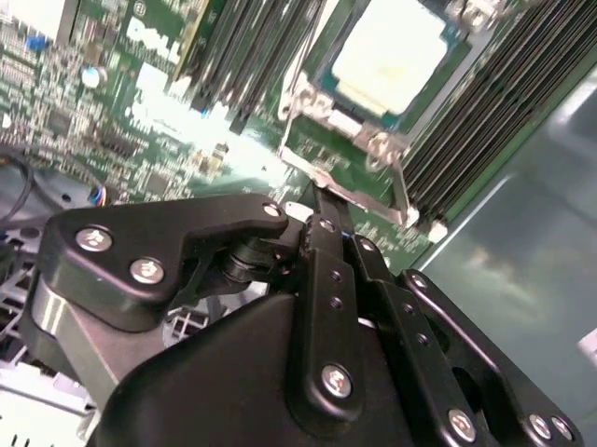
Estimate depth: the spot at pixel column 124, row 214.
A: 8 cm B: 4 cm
A

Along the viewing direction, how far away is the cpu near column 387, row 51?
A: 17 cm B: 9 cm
A

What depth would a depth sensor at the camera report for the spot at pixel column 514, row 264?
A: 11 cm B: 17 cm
B

